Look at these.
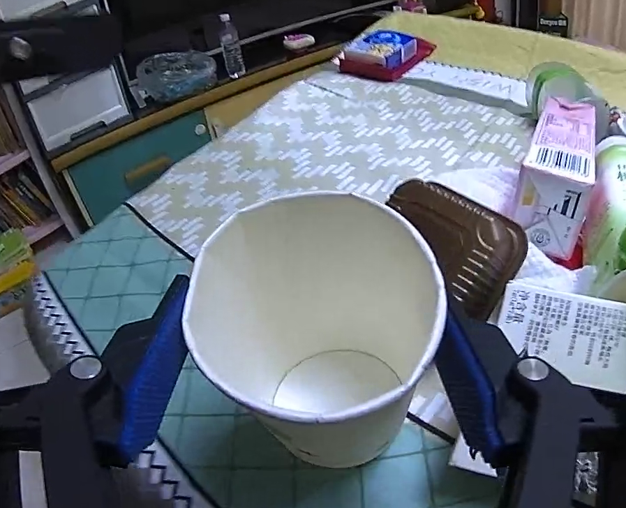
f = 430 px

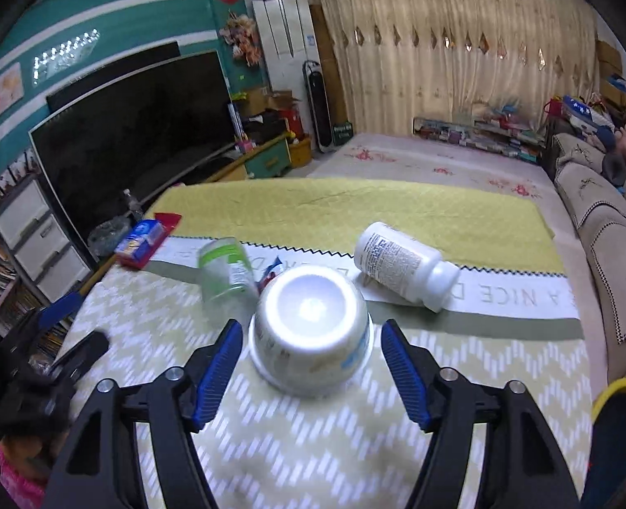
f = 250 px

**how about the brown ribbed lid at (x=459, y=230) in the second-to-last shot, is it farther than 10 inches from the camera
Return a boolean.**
False

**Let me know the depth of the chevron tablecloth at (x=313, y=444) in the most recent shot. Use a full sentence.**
From the look of it, the chevron tablecloth at (x=313, y=444) in the most recent shot is 5.2 inches from the camera.

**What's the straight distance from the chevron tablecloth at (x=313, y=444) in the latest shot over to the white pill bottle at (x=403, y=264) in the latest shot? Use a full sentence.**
From the chevron tablecloth at (x=313, y=444) in the latest shot to the white pill bottle at (x=403, y=264) in the latest shot it is 5.7 inches.

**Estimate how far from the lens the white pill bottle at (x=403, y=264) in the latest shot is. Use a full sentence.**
The depth at the white pill bottle at (x=403, y=264) in the latest shot is 7.2 inches.

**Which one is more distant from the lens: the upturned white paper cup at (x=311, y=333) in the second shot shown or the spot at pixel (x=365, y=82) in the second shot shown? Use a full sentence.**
Between the upturned white paper cup at (x=311, y=333) in the second shot shown and the spot at pixel (x=365, y=82) in the second shot shown, the object deeper in the scene is the spot at pixel (x=365, y=82) in the second shot shown.

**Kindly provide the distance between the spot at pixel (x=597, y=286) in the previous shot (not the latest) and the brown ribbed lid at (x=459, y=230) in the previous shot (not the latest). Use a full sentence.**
In the real scene, the spot at pixel (x=597, y=286) in the previous shot (not the latest) and the brown ribbed lid at (x=459, y=230) in the previous shot (not the latest) are separated by 2.8 inches, point to point.

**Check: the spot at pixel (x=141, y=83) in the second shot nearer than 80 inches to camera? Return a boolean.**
True

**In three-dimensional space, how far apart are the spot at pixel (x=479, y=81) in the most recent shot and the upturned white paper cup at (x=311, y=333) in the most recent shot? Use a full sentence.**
Measured in 3D, the distance from the spot at pixel (x=479, y=81) in the most recent shot to the upturned white paper cup at (x=311, y=333) in the most recent shot is 109.9 inches.

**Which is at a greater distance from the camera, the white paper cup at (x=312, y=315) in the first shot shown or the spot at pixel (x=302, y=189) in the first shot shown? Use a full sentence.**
Of the white paper cup at (x=312, y=315) in the first shot shown and the spot at pixel (x=302, y=189) in the first shot shown, the one sitting further away is the spot at pixel (x=302, y=189) in the first shot shown.

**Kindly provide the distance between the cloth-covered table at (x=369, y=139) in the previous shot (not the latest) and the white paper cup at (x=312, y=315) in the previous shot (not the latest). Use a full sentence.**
As the crow flies, the cloth-covered table at (x=369, y=139) in the previous shot (not the latest) to the white paper cup at (x=312, y=315) in the previous shot (not the latest) is 8.9 inches.

